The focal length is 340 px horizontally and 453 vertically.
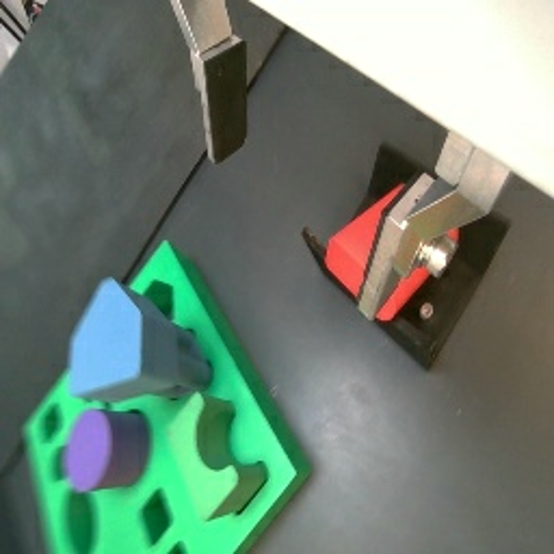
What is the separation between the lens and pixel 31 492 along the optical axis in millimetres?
419

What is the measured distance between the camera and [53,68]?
1.256 ft

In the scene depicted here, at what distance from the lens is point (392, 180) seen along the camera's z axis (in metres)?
0.32

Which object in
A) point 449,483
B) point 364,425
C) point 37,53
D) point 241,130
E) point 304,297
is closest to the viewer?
point 241,130

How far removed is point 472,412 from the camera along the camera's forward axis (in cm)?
27.1

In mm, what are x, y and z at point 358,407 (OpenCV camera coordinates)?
(79, 87, 304)

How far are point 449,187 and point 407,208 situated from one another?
0.01 metres

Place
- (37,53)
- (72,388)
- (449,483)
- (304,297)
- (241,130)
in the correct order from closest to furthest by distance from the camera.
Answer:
(241,130) → (72,388) → (449,483) → (304,297) → (37,53)

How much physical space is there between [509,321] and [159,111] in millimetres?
408

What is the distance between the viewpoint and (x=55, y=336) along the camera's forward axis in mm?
429

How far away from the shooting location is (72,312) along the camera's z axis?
0.43 meters

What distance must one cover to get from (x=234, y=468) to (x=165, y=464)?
107 mm

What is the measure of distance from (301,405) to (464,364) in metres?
0.14

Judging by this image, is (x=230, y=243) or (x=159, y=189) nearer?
(x=230, y=243)

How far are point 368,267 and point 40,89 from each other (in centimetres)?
42.5

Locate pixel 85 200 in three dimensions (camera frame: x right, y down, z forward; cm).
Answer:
(-22.7, -7.3, 41.4)

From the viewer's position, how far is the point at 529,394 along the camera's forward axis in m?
0.26

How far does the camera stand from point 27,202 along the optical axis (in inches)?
15.61

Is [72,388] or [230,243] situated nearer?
[72,388]

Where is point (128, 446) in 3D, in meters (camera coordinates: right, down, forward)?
(-0.122, 0.108, 0.290)

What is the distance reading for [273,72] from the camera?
44.3 cm

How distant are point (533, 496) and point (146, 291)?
365mm

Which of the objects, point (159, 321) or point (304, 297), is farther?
point (304, 297)
